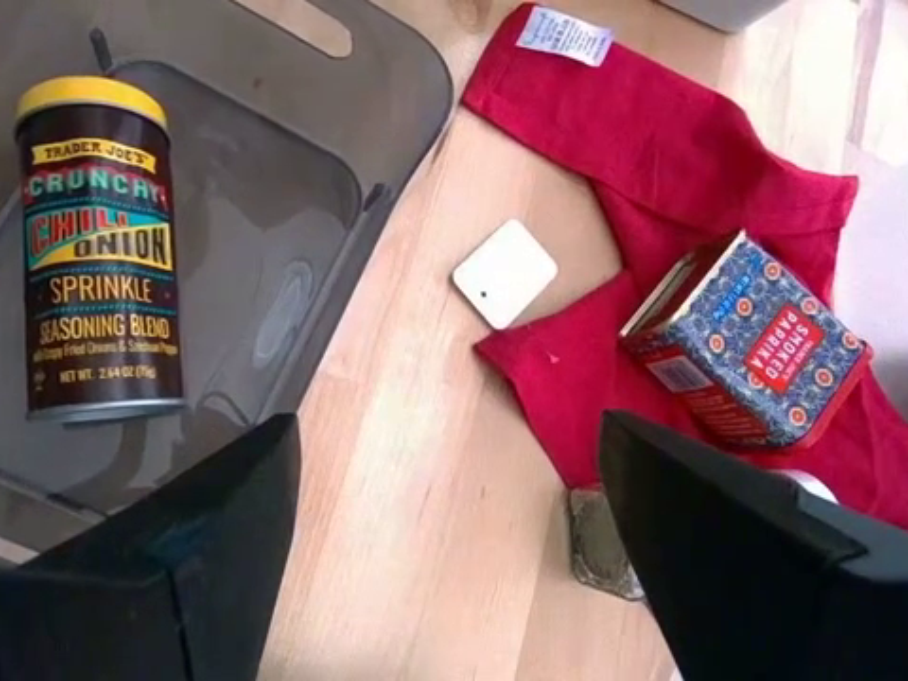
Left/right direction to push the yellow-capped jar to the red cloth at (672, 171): right.
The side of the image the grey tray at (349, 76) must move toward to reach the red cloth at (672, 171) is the right.
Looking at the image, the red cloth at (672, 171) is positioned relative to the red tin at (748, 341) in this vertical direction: up.
